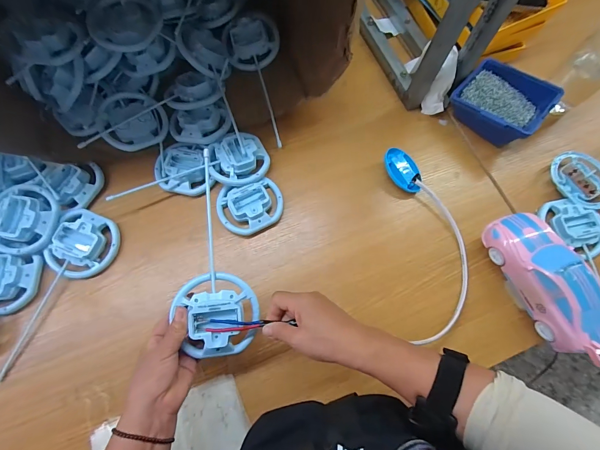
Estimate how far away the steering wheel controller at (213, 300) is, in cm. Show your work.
Edge pixels: (207, 148), (169, 322)
Actual size ≈ 21.8 cm
Apparent size = √((207 - 169)² + (322 - 148)²) = 178 px
Focal length ≈ 320 px
Depth = focal length · actual size / apparent size = 320 · 21.8 / 178 = 39.2 cm
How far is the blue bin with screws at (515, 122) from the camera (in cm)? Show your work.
Edge pixels: (469, 74), (540, 126)
Actual size ≈ 14.8 cm
Apparent size = √((540 - 469)² + (126 - 74)²) = 88 px
Depth = focal length · actual size / apparent size = 320 · 14.8 / 88 = 53.8 cm
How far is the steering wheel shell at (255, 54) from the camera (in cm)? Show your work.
Edge pixels: (275, 24), (277, 147)
Actual size ≈ 21.6 cm
Apparent size = √((277 - 275)² + (147 - 24)²) = 123 px
Depth = focal length · actual size / apparent size = 320 · 21.6 / 123 = 56.2 cm
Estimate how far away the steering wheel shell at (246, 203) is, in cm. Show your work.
Edge pixels: (216, 207), (284, 207)
Actual size ≈ 10.8 cm
Apparent size = 284 - 216 = 68 px
Depth = focal length · actual size / apparent size = 320 · 10.8 / 68 = 50.8 cm
